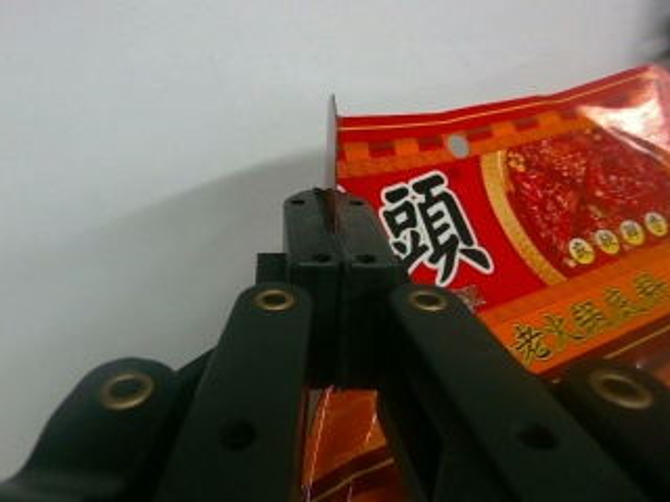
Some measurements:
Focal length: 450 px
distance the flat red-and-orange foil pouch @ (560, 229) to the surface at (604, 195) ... 0.025 m
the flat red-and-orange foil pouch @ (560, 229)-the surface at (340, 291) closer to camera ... the surface at (340, 291)
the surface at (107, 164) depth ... 0.129 m
